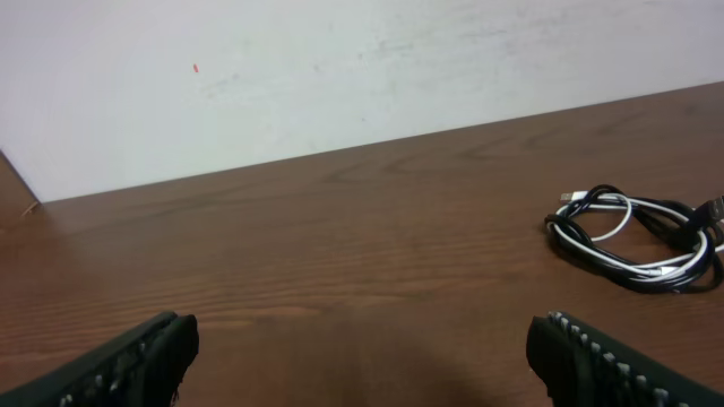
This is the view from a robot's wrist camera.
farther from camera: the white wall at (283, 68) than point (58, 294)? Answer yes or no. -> Yes.
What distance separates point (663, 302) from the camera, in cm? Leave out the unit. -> 27.6
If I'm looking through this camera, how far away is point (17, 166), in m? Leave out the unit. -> 0.596
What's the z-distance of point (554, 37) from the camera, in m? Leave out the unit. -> 0.554
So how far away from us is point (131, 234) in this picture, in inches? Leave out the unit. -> 19.4
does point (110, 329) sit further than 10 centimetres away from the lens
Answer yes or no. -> Yes.
